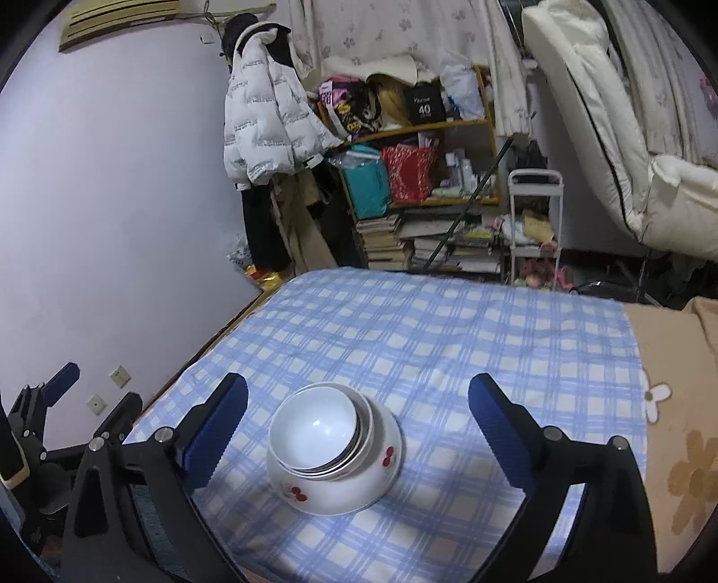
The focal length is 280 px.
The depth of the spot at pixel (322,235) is 1.337 meters.
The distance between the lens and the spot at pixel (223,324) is 1.379 meters.
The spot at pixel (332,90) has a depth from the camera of 0.889 meters.
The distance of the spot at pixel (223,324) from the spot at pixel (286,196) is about 0.760 meters.
